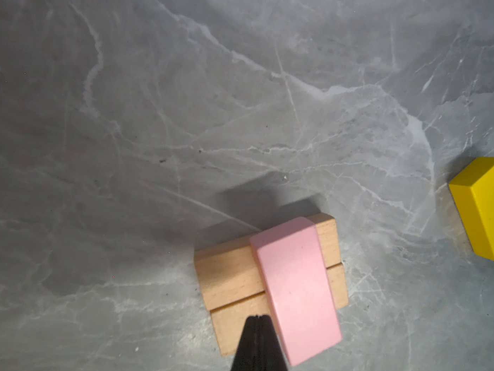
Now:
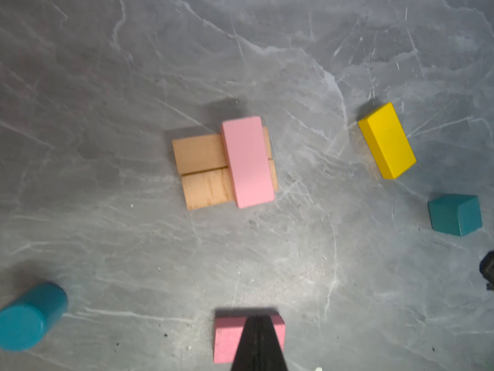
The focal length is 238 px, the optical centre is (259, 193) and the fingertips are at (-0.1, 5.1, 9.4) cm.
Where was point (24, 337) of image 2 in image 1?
out of view
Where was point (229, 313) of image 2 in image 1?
out of view
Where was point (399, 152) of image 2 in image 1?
out of view
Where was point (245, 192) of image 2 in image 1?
[297, 346]
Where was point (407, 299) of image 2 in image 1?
out of view
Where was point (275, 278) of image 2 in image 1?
out of view
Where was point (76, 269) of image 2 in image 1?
out of view
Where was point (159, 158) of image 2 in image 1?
[173, 277]
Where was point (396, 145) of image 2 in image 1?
out of view
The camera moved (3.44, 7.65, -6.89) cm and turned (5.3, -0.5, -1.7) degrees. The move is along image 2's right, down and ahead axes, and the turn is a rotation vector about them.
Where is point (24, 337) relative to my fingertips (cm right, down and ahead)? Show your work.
Match in image 1: out of view, so can't triangulate
Estimated depth ~ 14.9 cm
Right of the camera ~ -14.7 cm
Down from the camera ~ 8.4 cm
Offset = (right, down, depth) - fingertips = (-14.7, 8.4, 14.9) - (-0.1, 5.1, 9.4) = (-14.6, 3.3, 5.5) cm
Would the fingertips close on that exact spot? no
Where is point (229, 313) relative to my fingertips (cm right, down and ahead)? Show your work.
Match in image 1: out of view, so can't triangulate
Estimated depth ~ 21.0 cm
Right of the camera ~ -2.6 cm
Down from the camera ~ 9.9 cm
Offset = (right, down, depth) - fingertips = (-2.6, 9.9, 21.0) - (-0.1, 5.1, 9.4) = (-2.5, 4.8, 11.6) cm
Would the fingertips close on that exact spot? no
